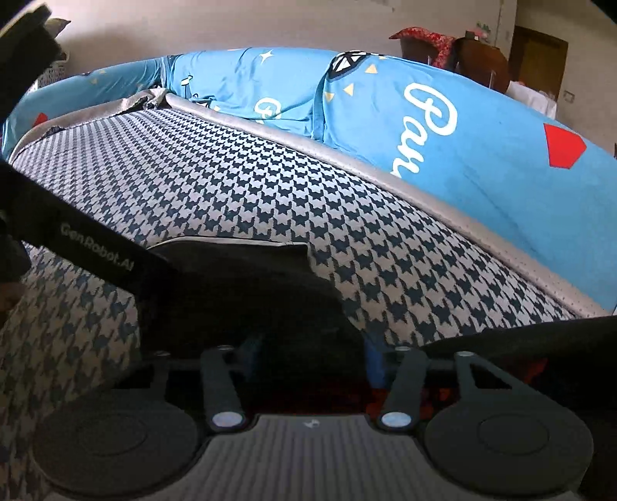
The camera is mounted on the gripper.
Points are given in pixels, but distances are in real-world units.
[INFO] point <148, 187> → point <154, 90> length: 64.1 cm.
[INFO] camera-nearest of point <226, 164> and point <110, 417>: Point <110, 417>.
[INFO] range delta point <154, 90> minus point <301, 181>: 34.8 cm.
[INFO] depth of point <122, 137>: 46.4 cm.
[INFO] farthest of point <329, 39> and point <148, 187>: Point <329, 39>.
